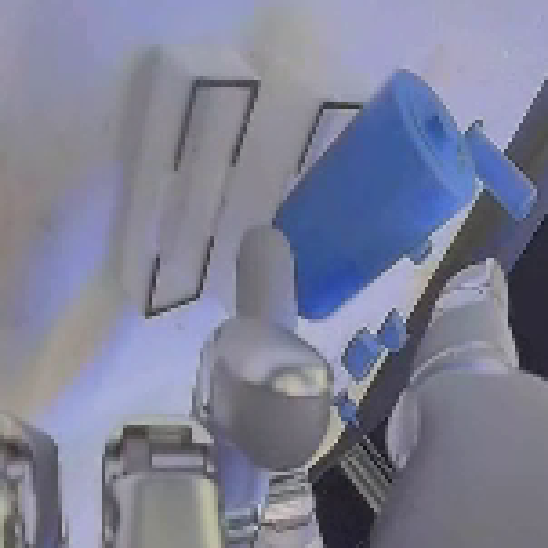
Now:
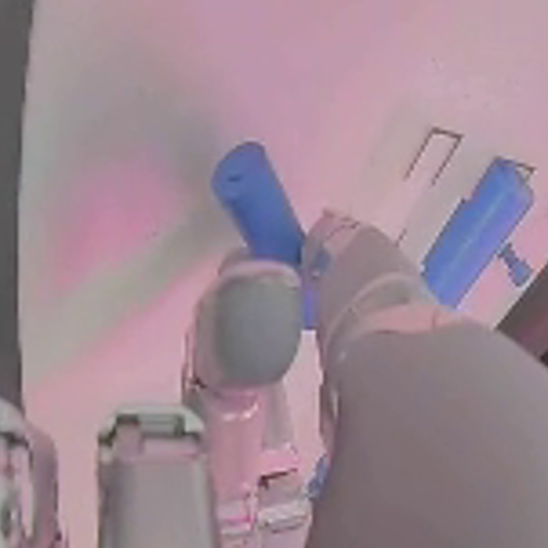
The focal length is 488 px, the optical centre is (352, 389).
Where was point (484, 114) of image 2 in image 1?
[322, 62]
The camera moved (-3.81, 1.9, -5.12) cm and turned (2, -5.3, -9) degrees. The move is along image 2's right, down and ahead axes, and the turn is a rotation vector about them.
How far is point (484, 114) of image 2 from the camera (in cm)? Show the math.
Match in image 1: (322, 62)
Lens distortion: too large to triangulate
Depth by eye ≈ 17.9 cm
